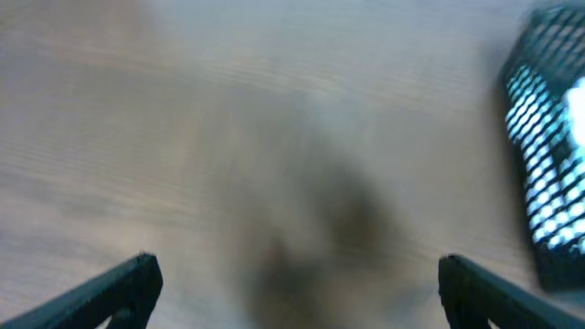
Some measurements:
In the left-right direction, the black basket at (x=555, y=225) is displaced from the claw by 20.9 cm right.
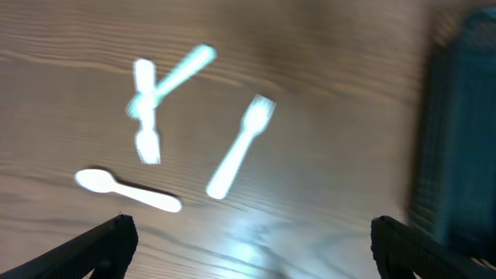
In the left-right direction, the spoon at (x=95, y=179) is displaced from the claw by 24.0 cm left.
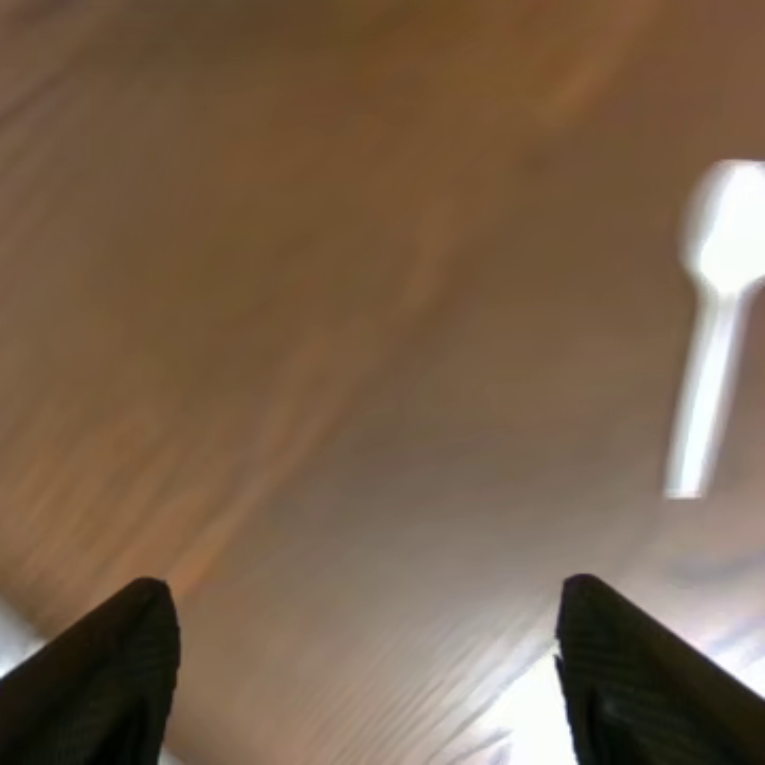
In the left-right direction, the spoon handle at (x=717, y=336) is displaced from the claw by 17.8 cm right.
